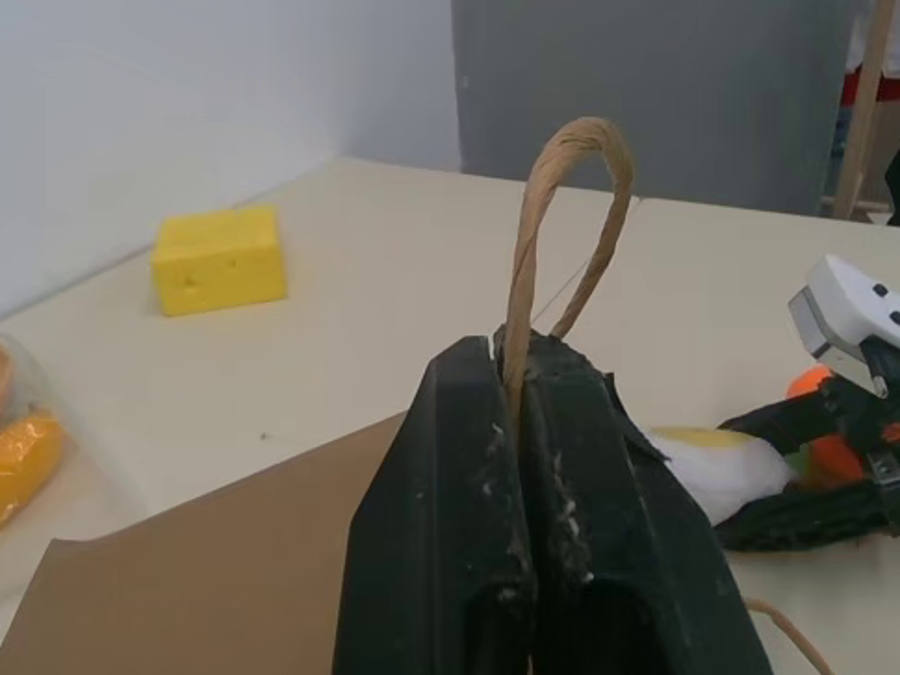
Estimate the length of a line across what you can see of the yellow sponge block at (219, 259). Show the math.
True size ~ 10.6 cm
Opposite edges: (152, 269), (280, 251)
Apparent size = sqrt((280 - 152)**2 + (269 - 251)**2) = 129 px
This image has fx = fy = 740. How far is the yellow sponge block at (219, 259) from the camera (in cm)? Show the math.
Depth = focal length * true size / apparent size = 740 * 10.6 / 129 = 60.8 cm
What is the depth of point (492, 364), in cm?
8.0
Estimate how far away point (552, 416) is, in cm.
7.1
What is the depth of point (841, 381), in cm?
29.5
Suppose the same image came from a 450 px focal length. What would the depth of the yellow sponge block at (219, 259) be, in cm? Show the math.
Depth = focal length * true size / apparent size = 450 * 10.6 / 129 = 37.0 cm
